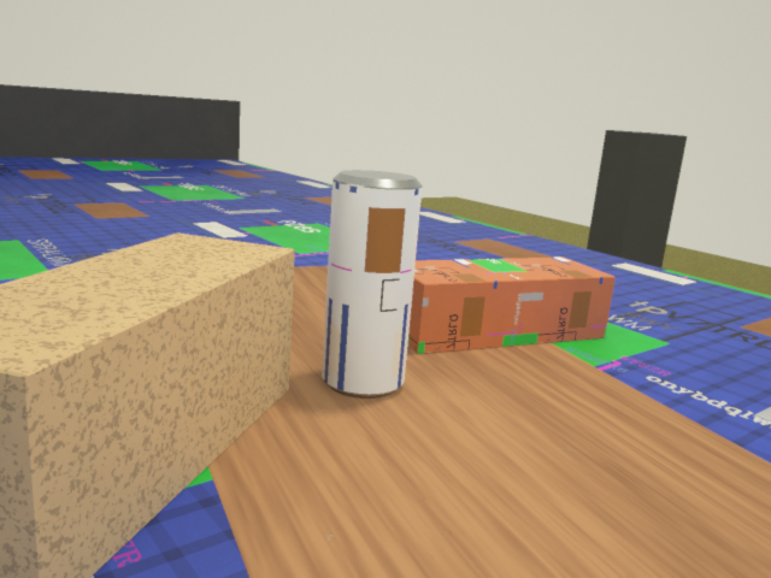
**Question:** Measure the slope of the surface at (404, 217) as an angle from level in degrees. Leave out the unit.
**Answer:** 90

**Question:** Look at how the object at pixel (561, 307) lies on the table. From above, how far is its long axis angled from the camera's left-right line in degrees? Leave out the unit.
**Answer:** 23

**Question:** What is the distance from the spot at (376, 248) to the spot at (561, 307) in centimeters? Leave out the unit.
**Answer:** 21.3

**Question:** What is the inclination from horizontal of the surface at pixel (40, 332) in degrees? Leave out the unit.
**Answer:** 0

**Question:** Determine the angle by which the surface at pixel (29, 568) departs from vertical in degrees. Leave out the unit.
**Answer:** 0

